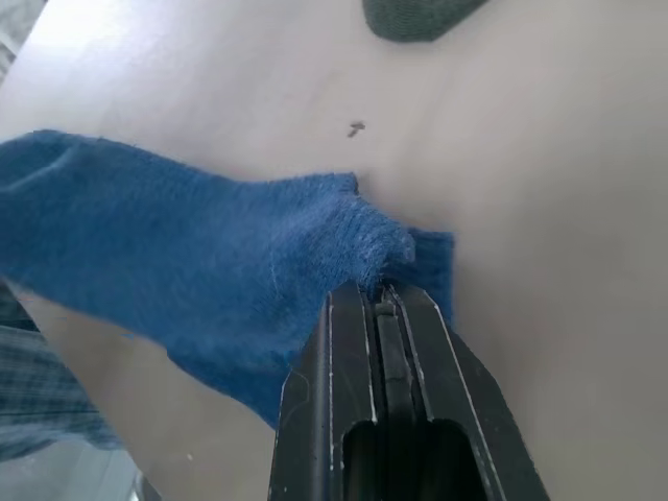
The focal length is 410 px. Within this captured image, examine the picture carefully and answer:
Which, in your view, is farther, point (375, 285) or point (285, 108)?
point (285, 108)

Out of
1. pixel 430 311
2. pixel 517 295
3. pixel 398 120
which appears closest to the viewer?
pixel 430 311

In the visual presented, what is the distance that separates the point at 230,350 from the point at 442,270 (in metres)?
0.073

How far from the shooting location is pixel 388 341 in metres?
0.069

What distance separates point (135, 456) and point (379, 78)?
19.6cm

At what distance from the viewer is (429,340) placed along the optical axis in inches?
2.68

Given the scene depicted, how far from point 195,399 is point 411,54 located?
0.580ft

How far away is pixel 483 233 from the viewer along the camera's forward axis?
13.5 centimetres

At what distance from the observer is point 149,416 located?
0.192 m

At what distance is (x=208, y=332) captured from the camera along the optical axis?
5.68 inches

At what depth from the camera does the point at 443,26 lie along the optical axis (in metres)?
0.166

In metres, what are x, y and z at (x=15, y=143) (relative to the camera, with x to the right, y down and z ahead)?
(-0.168, -0.057, 0.218)

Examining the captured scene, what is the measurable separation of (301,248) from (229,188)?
0.201 ft

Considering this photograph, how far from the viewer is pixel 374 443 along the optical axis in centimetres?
5.6

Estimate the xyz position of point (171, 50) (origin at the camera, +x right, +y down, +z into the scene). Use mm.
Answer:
(-108, -138, 282)

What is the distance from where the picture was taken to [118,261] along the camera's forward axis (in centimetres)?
17.0

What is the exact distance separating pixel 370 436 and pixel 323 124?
15.6cm

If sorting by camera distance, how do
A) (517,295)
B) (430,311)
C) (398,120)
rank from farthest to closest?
(398,120) > (517,295) > (430,311)

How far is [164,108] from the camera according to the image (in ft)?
0.869

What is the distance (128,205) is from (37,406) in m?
0.326

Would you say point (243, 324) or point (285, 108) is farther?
point (285, 108)

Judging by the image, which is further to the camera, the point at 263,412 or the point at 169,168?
the point at 169,168

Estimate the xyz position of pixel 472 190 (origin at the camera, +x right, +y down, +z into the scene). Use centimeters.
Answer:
(5.0, -2.1, 14.2)
